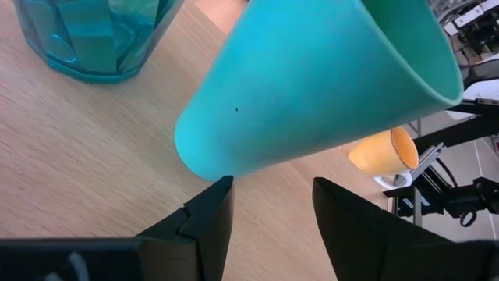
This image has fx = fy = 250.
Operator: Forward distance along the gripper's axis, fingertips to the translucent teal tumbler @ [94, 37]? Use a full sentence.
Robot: The translucent teal tumbler @ [94, 37] lies ahead of the gripper tips, along the gripper axis, by 29 mm.
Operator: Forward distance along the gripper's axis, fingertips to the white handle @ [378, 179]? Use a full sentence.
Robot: The white handle @ [378, 179] lies ahead of the gripper tips, along the gripper axis, by 159 mm.
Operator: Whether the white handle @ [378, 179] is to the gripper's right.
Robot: yes
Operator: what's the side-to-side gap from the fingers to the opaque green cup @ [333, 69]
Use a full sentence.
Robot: The arm's lateral step to align the jaws with the opaque green cup @ [333, 69] is 11 mm to the right.
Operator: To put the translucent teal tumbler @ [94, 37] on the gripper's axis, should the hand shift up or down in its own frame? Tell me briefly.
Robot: Shift up.
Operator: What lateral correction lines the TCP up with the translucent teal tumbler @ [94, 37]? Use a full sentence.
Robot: The TCP must translate sideways to align with the translucent teal tumbler @ [94, 37], by 83 mm to the left.
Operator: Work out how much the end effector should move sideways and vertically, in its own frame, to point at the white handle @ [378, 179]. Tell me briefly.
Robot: Move 133 mm to the right and 81 mm down.
